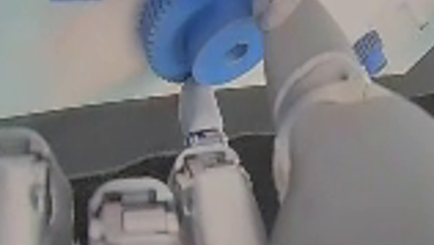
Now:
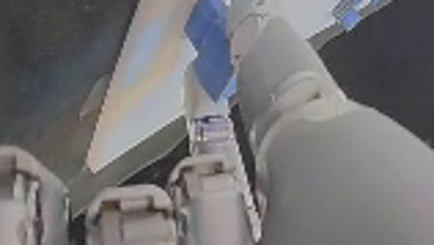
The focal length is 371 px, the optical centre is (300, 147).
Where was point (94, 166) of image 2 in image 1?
out of view
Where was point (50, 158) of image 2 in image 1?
out of view
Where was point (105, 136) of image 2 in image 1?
out of view
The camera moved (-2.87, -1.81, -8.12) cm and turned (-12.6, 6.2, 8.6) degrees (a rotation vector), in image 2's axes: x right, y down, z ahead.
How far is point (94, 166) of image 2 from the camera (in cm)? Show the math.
In image 1: out of view, so can't triangulate
Depth by eye ~ 16.8 cm
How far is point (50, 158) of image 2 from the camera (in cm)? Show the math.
In image 1: out of view, so can't triangulate
Depth by eye ~ 13.2 cm
